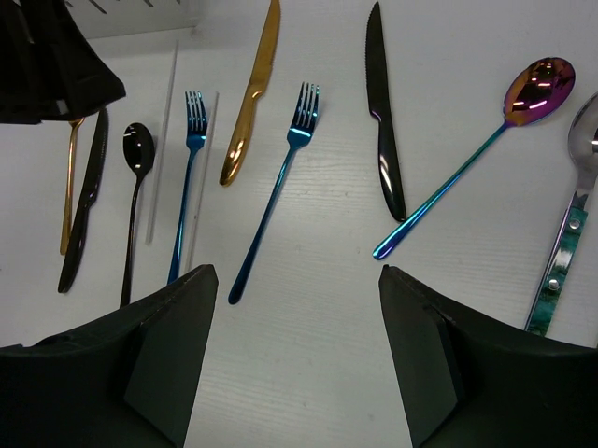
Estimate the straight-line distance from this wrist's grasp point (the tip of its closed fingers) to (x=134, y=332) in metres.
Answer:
0.077

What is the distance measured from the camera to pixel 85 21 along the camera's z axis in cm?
41.5

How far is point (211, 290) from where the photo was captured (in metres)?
0.145

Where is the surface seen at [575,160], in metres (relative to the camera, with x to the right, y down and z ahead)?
(0.211, -0.047, 0.275)

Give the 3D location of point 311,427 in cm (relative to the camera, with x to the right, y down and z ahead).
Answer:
(1.3, 16.5, 29.5)

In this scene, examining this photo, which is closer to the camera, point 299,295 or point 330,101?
point 299,295

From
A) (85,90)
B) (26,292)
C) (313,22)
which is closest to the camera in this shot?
(85,90)

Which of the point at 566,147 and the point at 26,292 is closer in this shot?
the point at 566,147

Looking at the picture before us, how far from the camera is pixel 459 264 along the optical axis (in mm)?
287

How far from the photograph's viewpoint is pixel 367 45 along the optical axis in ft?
1.120

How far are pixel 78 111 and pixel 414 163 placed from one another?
263 millimetres

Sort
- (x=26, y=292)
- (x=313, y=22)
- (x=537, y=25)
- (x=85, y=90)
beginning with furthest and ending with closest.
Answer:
(x=26, y=292)
(x=313, y=22)
(x=537, y=25)
(x=85, y=90)

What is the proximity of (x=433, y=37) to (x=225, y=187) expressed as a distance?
0.235 metres

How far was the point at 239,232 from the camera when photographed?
1.133 feet

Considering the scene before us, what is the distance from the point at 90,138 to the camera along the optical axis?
16.56 inches

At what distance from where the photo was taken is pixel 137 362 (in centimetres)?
8.0

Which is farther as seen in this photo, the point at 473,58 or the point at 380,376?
the point at 473,58

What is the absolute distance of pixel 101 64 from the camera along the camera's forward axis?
0.286 metres

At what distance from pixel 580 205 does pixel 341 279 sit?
0.187 m

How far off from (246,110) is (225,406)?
275 mm

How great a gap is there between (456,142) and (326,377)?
0.222 meters

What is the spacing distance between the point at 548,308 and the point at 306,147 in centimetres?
23.0

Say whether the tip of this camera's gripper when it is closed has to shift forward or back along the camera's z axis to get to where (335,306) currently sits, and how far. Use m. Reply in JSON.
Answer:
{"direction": "forward", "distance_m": 0.159}

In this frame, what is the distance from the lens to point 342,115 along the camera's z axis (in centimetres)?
33.9

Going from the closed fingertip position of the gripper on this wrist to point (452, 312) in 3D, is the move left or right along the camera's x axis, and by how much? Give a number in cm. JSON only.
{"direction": "right", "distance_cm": 4.0}

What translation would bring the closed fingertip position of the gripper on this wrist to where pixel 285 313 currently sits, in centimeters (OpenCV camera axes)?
(-0.9, 5.8, 16.9)

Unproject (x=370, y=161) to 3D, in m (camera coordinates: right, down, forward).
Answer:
(0.065, -0.053, 0.323)
